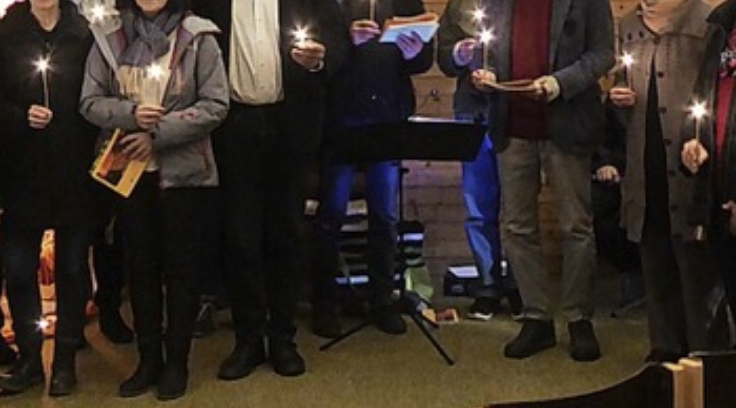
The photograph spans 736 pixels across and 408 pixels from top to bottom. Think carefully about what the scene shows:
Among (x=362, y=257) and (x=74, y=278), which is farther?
(x=362, y=257)

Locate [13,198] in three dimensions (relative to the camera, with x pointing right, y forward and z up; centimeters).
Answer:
(-121, 447, 2)

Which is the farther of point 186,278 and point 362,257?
point 362,257

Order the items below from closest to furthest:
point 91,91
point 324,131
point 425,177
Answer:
point 91,91
point 324,131
point 425,177

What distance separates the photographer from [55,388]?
463cm

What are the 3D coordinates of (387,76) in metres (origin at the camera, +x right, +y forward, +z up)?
(0.08, 5.42, 0.52)

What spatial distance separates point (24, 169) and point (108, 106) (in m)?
0.37

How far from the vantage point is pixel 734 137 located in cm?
432

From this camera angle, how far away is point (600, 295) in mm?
6135

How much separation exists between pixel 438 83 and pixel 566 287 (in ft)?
5.82

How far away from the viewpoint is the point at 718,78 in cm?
438

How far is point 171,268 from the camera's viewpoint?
4.55 metres

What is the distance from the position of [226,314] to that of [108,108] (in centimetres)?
168

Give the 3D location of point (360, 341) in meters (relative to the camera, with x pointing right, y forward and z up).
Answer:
(-0.03, 5.35, -0.55)

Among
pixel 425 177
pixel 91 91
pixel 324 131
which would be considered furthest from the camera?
pixel 425 177

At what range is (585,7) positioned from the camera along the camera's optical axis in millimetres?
4891

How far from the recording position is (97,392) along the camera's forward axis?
15.4ft

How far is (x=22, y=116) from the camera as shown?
4.43m

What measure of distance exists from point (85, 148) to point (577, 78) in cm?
178

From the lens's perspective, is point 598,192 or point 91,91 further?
point 598,192

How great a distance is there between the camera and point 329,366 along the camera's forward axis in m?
5.00

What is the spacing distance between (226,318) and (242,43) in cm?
153

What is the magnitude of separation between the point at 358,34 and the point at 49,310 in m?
1.88
